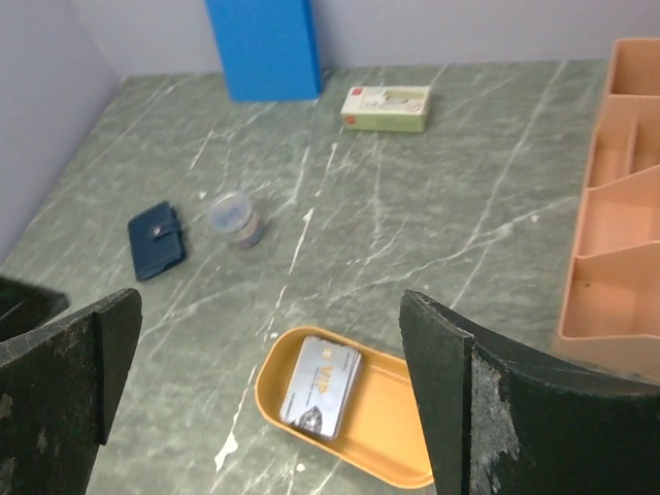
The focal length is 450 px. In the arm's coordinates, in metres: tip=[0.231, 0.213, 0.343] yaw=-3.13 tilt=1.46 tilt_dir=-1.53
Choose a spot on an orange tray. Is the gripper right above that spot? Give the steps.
Orange tray: pixel (380, 443)
Spot straight below the gripper: (393, 454)
Gap right in the picture ≈ -0.011 m
Gap up in the picture ≈ 0.009 m
Picture right, in the arm's axes = (cos(yaw), sin(yaw)) = (cos(-3.13), sin(-3.13)) = (-1.000, -0.012)
Picture up, in the arm's axes = (-sin(yaw), cos(yaw)) = (0.012, -1.000)
Move = gap right × picture right + gap up × picture up = -0.011 × (-1.000, -0.012) + 0.009 × (0.012, -1.000) = (0.011, -0.009) m
Goal = tip + move = (0.231, 0.213) + (0.011, -0.009) = (0.242, 0.204) m
Distance to move = √(0.011² + (-0.009)²) = 0.014 m
Lined up (within 0.02 m)? 0.014 < 0.02, so yes
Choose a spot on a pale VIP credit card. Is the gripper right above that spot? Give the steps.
Pale VIP credit card: pixel (328, 361)
Spot straight below the gripper: (393, 454)
Gap right in the picture ≈ -0.050 m
Gap up in the picture ≈ 0.084 m
Picture right, in the arm's axes = (cos(yaw), sin(yaw)) = (cos(-3.13), sin(-3.13)) = (-1.000, -0.012)
Picture up, in the arm's axes = (-sin(yaw), cos(yaw)) = (0.012, -1.000)
Move = gap right × picture right + gap up × picture up = -0.050 × (-1.000, -0.012) + 0.084 × (0.012, -1.000) = (0.051, -0.083) m
Goal = tip + move = (0.231, 0.213) + (0.051, -0.083) = (0.282, 0.130) m
Distance to move = √(0.051² + (-0.083)²) = 0.097 m
Lined up (within 0.02 m)? 0.097 ≥ 0.02, so no
